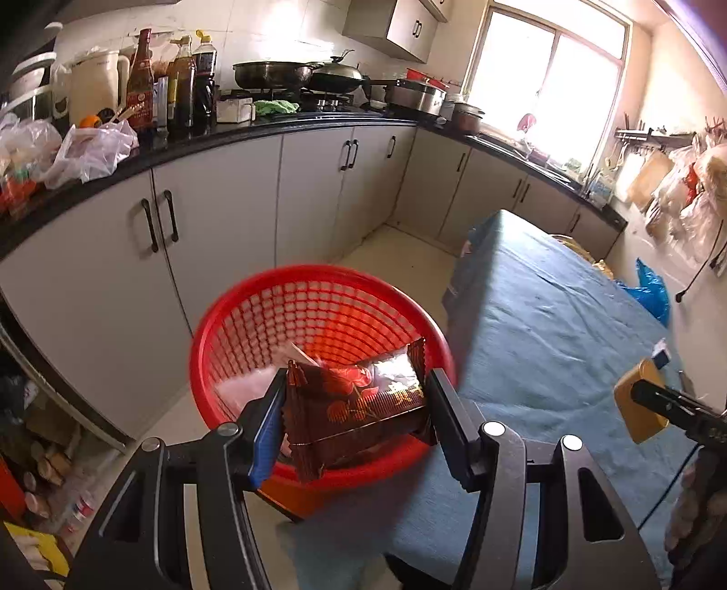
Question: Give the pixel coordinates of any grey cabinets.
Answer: <218, 213>

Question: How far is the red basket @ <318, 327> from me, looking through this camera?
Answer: 12.1 inches

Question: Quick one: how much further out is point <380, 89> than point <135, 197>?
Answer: 43.4 inches

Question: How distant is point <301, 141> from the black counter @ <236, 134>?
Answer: 10.4 inches

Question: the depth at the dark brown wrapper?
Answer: 3.9 inches

